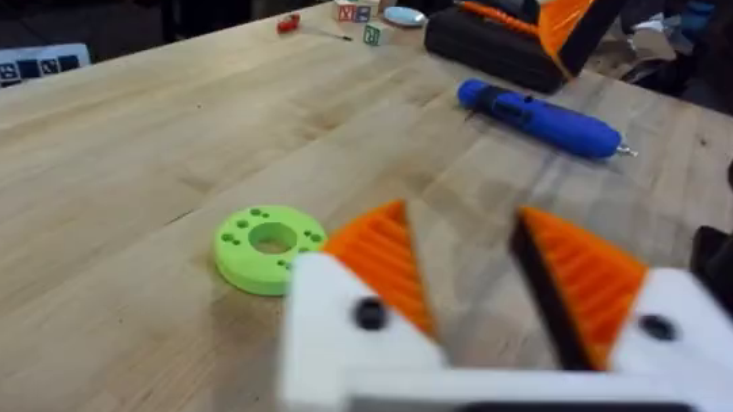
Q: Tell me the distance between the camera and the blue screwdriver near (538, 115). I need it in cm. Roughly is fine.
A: 62
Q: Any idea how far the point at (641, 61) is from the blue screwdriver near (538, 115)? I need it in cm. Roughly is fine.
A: 109
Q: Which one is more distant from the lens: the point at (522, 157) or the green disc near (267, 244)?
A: point at (522, 157)
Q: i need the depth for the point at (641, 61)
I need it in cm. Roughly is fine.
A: 147
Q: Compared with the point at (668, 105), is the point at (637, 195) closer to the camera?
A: yes
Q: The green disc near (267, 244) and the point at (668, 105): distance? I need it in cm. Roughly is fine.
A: 72
